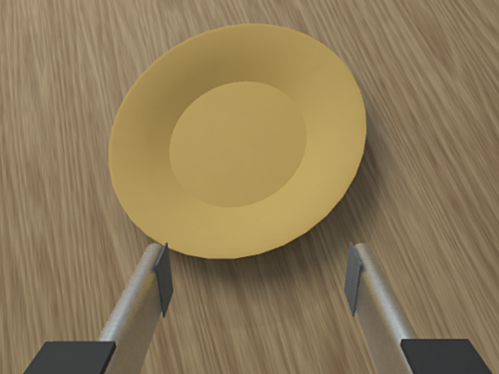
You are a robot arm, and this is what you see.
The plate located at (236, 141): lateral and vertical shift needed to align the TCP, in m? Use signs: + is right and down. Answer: [-0.015, -0.020]
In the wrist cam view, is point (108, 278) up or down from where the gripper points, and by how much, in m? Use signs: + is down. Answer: 0.060
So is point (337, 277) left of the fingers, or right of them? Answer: right
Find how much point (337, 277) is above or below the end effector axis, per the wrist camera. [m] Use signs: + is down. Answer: 0.044
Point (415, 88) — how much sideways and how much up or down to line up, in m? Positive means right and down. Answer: [0.107, -0.054]
